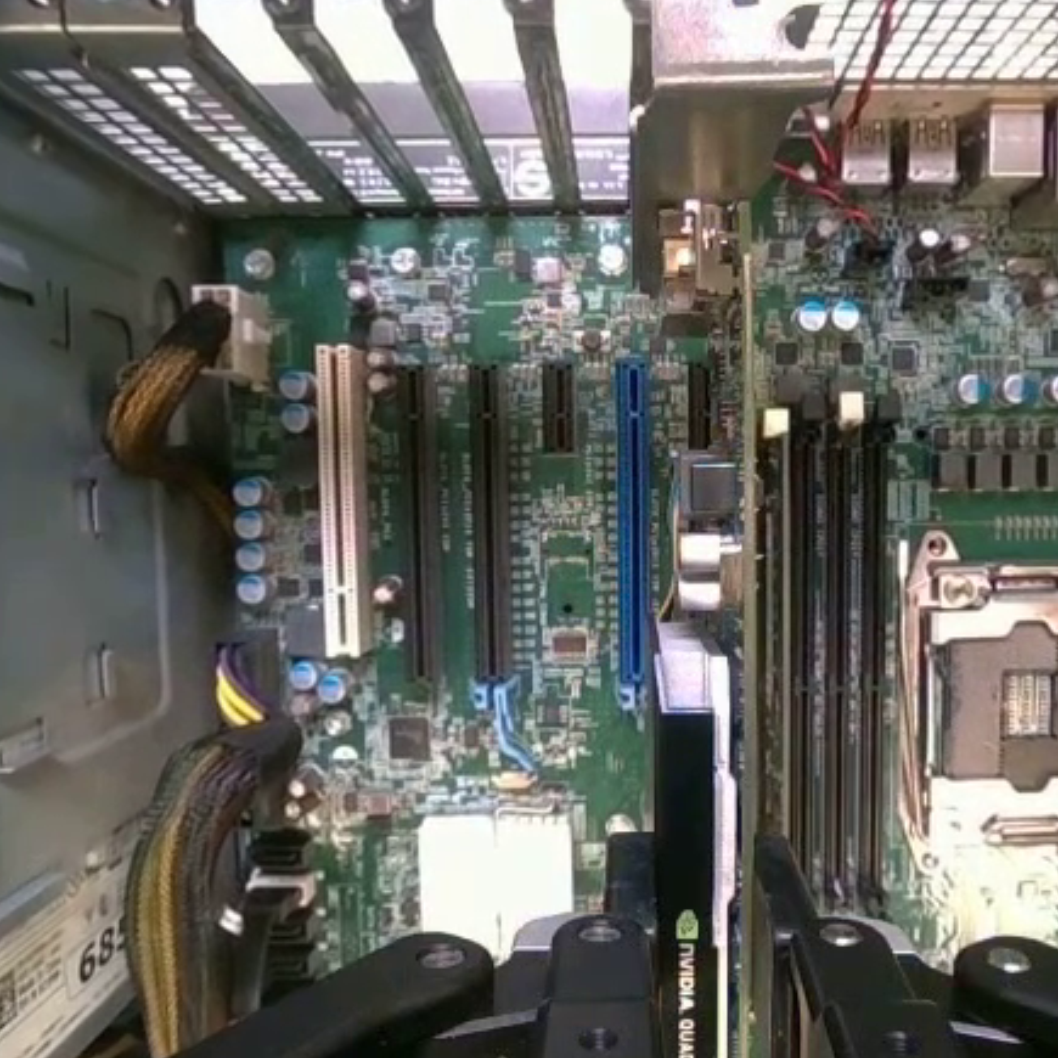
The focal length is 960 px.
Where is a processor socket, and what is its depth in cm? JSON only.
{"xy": [1027, 657], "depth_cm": 27.9}
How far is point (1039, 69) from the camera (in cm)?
22.4
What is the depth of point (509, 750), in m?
0.281
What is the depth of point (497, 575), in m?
0.275
